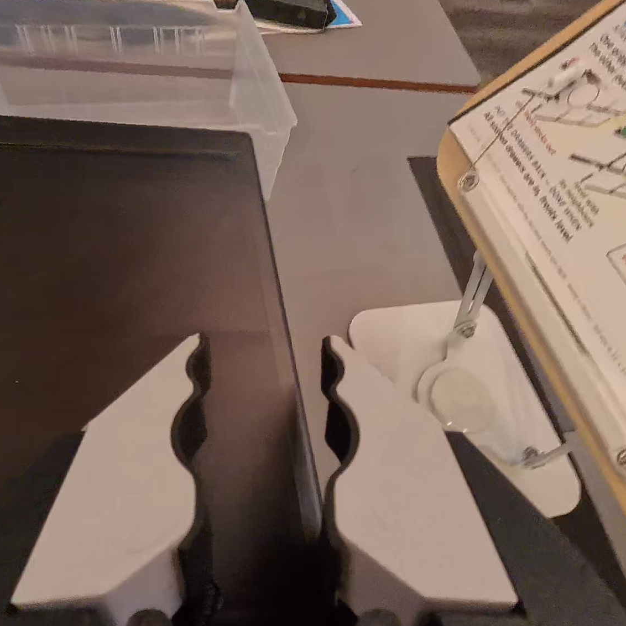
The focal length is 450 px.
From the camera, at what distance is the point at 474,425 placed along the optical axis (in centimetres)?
41.1

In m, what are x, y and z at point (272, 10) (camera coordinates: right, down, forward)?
(-0.067, -0.420, 0.716)

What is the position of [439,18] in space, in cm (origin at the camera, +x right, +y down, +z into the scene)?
(20.0, -47.1, 85.8)

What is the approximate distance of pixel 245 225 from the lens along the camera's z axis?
0.653ft

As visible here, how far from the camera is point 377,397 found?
10.3 centimetres

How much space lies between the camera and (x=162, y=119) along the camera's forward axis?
0.572 metres

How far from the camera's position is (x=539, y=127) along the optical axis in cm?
32.8

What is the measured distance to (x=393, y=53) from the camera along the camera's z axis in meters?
0.769

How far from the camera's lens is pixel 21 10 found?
476mm

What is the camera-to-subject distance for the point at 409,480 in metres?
0.080

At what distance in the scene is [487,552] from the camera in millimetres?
67

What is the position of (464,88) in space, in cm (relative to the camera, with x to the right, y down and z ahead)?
(21.8, -32.1, 76.1)

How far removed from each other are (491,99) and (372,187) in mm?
239
